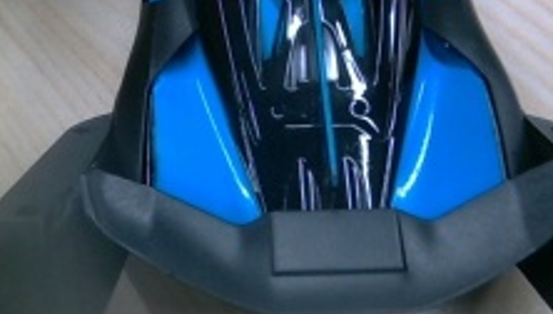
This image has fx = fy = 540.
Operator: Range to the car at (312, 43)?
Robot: About 7.5 cm
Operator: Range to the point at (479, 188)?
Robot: About 7.2 cm
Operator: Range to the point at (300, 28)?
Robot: About 7.6 cm
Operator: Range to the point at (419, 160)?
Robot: About 7.3 cm
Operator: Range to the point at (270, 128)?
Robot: About 7.3 cm
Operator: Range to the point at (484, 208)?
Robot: About 6.7 cm
